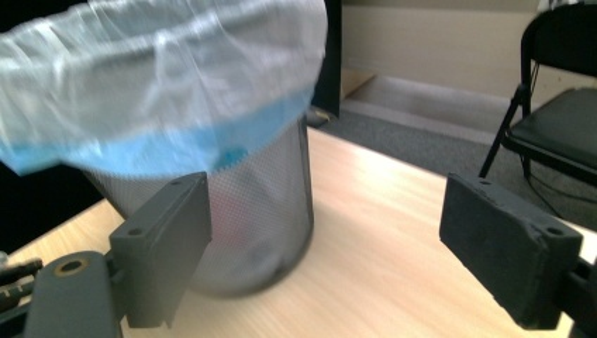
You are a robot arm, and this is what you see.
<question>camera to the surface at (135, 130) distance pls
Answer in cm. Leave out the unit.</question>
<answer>16.5</answer>
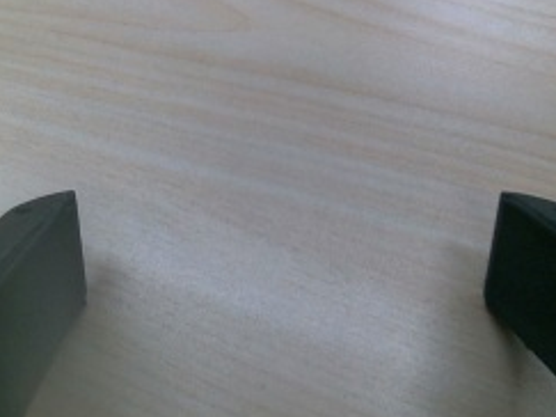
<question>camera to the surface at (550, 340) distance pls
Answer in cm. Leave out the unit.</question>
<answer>8.0</answer>
